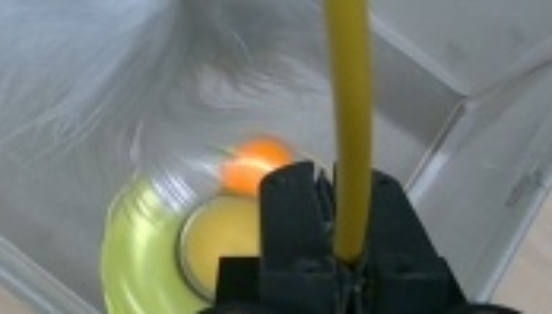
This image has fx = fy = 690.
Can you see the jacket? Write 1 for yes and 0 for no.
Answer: 0
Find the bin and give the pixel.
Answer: (477, 1)
